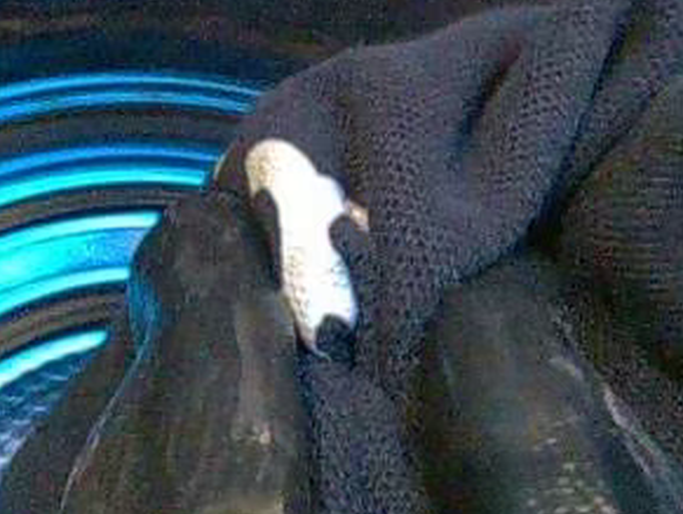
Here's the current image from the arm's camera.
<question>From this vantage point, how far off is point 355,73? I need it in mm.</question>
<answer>96 millimetres</answer>
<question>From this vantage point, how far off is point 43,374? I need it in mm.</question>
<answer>547 millimetres</answer>
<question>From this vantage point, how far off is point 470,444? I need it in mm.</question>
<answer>68 millimetres</answer>
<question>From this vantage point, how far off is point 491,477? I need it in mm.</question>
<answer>66 millimetres</answer>
